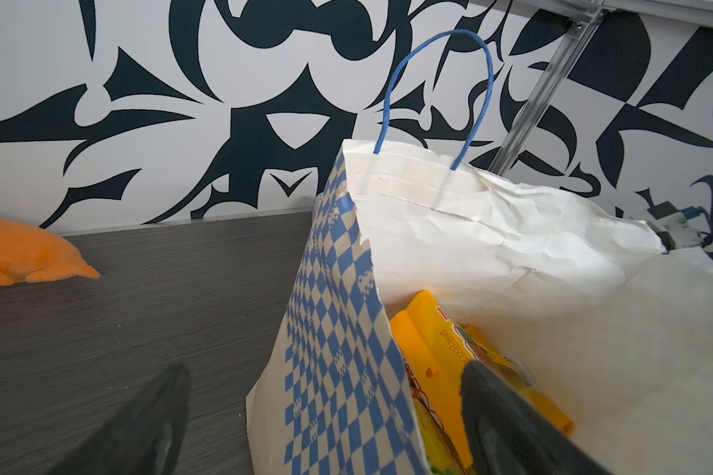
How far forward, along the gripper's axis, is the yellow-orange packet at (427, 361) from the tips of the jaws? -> approximately 5.3 in
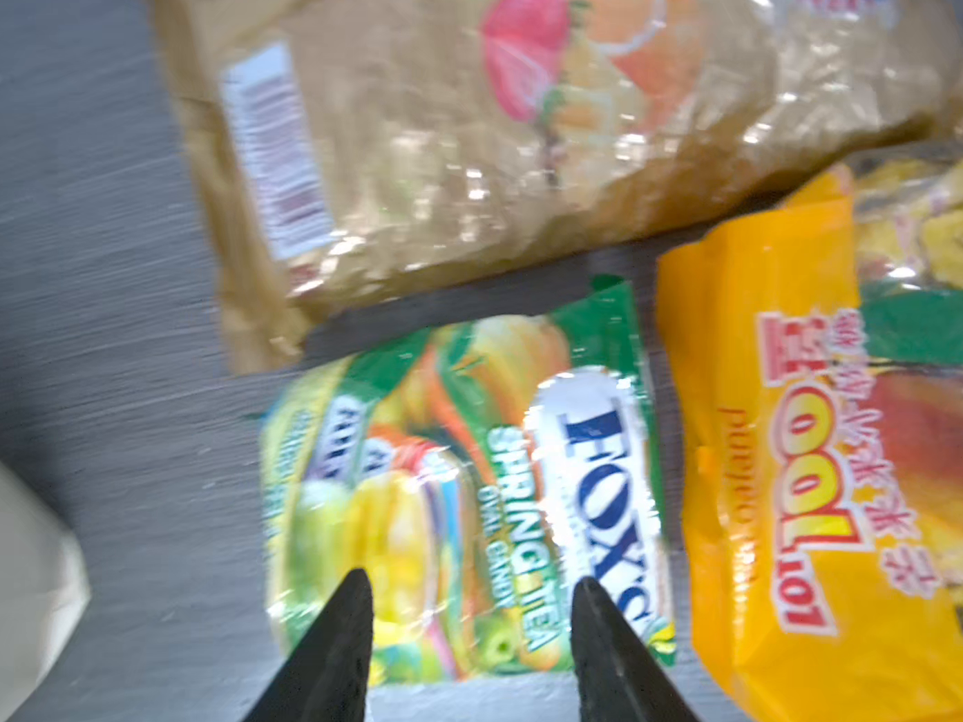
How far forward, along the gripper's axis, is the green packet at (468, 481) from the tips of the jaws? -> approximately 2.0 in
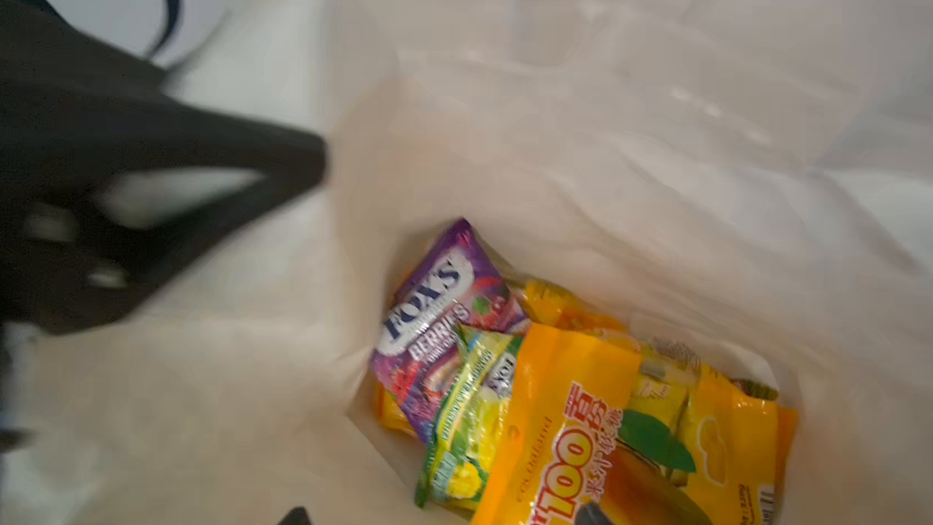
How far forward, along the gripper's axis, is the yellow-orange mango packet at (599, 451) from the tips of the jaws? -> approximately 3.5 in
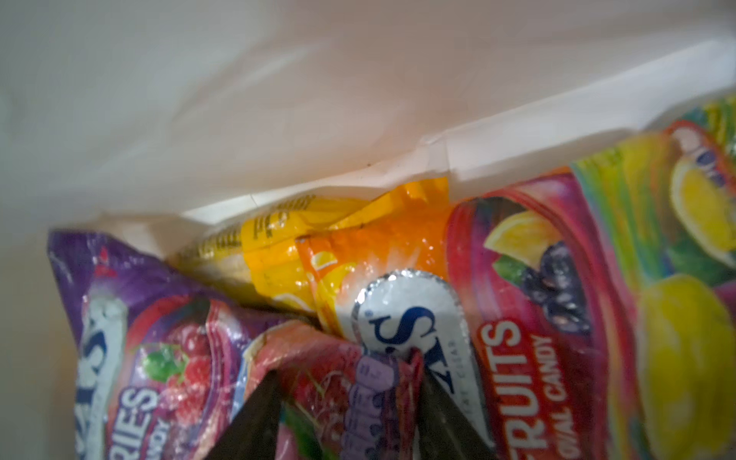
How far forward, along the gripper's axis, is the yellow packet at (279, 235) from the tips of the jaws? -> approximately 1.5 in
